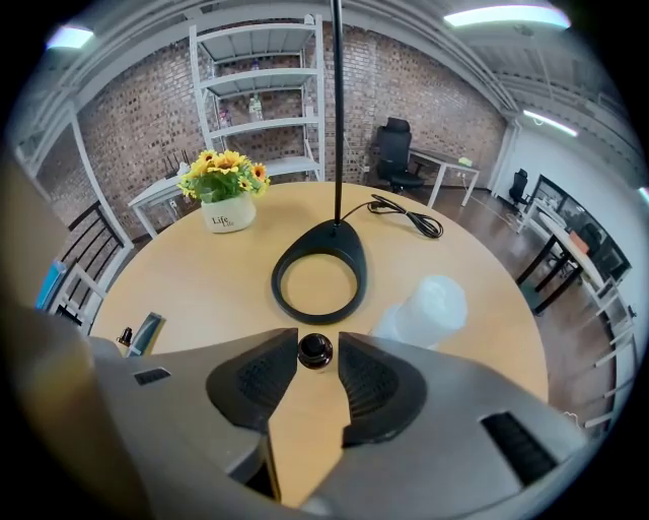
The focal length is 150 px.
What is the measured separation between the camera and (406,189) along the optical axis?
8.092 ft

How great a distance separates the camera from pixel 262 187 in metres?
0.30

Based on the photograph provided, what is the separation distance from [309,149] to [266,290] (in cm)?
192.3

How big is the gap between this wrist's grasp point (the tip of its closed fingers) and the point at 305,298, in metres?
0.11

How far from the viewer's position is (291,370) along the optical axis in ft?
0.30

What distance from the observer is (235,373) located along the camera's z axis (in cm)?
4.5

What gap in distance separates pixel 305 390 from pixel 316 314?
0.09m

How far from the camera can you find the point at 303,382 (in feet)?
0.45

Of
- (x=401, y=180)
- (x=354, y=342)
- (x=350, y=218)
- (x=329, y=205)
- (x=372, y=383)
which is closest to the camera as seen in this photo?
(x=372, y=383)

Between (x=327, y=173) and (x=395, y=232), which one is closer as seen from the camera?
(x=395, y=232)

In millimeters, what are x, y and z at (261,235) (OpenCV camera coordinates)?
(-133, -42, 324)

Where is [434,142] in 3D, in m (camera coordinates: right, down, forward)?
(2.046, -2.012, 2.013)

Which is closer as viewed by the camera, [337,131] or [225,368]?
[225,368]

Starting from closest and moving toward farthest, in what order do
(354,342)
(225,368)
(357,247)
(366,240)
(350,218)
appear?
(225,368) < (354,342) < (357,247) < (366,240) < (350,218)

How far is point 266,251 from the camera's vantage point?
0.29 meters

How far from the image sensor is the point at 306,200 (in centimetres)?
44.0

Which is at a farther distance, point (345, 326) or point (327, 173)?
point (327, 173)

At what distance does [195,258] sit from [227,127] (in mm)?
1517

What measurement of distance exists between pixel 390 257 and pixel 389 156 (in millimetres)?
2025

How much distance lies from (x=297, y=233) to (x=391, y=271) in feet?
0.67

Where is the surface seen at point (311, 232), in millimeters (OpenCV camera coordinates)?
(-18, -43, 293)

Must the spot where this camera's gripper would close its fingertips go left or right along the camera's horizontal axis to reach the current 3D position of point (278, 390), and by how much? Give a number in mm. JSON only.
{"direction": "left", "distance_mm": 18}

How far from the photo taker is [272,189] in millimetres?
517

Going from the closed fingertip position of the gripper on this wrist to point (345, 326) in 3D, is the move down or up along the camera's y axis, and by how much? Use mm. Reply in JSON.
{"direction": "down", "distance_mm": 40}

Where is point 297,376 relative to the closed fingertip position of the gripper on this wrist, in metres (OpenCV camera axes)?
(-0.019, 0.083, 0.036)

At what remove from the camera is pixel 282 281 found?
23.4 cm

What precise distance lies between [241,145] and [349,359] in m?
2.18
